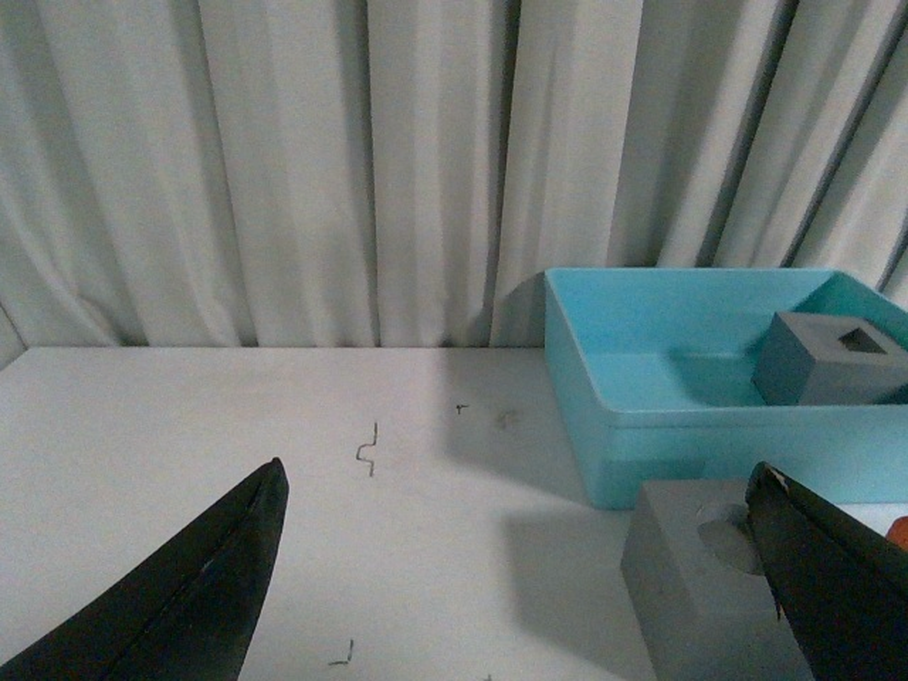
Prompt: if the hand moves 0.07 meters straight ahead, does it still fall short of the round-recess cube seen at (695, 562)
Response: yes

Prompt: If I want the fingers aimed exactly at the round-recess cube seen at (695, 562), how do I shift them without going forward?
Response: Centering the claw on the round-recess cube seen at (695, 562) means moving it 0.120 meters right and 0.177 meters down.

